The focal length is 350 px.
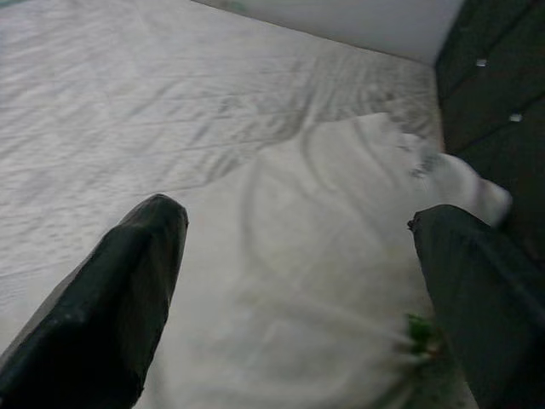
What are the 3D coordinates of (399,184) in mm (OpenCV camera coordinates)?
(150, -20, 417)

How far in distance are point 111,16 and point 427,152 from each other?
3.349ft

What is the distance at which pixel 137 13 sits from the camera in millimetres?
1096

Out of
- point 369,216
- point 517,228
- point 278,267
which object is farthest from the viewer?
point 517,228

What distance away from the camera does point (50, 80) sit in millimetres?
748

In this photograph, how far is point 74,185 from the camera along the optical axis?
55.0 centimetres

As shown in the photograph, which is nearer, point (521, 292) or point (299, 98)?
point (521, 292)

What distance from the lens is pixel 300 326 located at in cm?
27.5

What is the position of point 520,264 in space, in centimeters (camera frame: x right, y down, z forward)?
(4.8, 1.2, 6.7)

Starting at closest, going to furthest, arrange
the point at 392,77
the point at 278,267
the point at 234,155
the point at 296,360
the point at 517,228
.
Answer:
1. the point at 296,360
2. the point at 278,267
3. the point at 517,228
4. the point at 234,155
5. the point at 392,77

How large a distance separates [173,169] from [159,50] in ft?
1.61

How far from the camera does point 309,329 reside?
10.87 inches

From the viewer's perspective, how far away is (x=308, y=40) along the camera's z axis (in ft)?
3.77

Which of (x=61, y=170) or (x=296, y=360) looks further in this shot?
(x=61, y=170)

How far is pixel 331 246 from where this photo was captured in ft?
1.07

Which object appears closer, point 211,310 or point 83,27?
point 211,310

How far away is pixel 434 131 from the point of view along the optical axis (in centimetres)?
84.5

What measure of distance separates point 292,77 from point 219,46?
251 mm

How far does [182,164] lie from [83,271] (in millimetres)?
585

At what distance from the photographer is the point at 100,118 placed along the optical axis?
68.3cm

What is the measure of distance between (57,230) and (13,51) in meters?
0.59

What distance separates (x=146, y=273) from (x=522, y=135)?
0.59 meters

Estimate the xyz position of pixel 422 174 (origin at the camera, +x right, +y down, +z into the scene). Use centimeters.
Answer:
(19.0, -3.4, 44.5)
